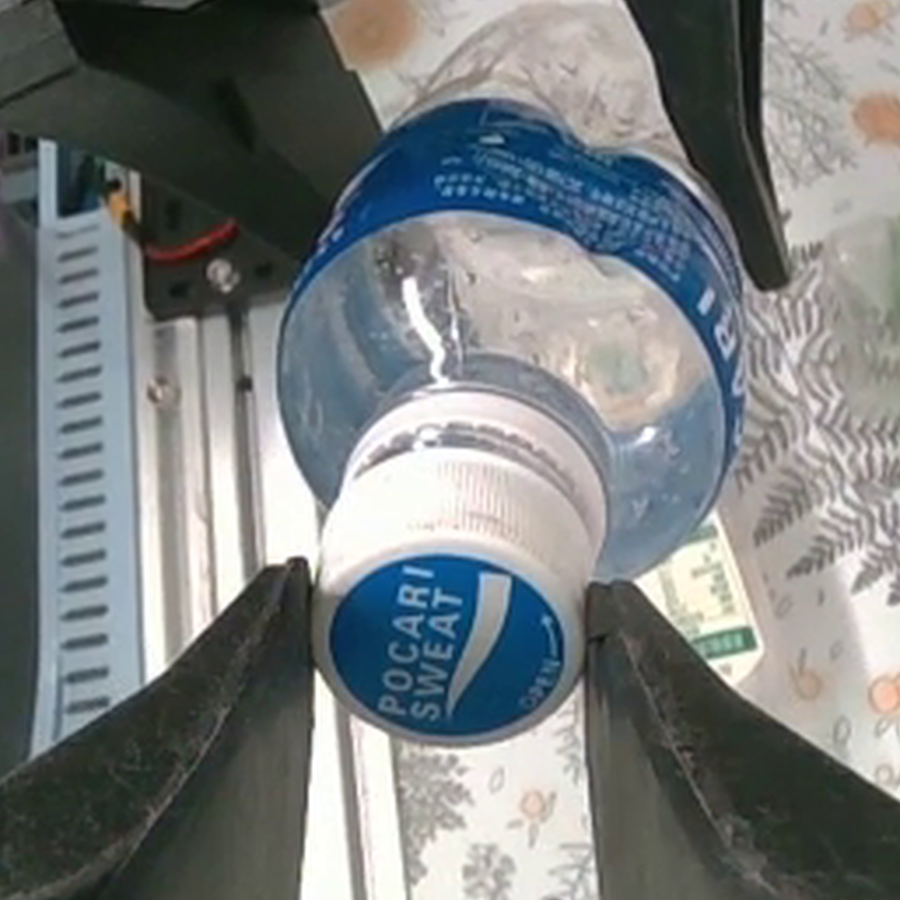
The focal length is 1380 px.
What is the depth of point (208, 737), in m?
0.10
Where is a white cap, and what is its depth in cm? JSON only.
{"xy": [457, 541], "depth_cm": 13.5}
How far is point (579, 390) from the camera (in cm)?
16.8
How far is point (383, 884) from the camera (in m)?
0.07
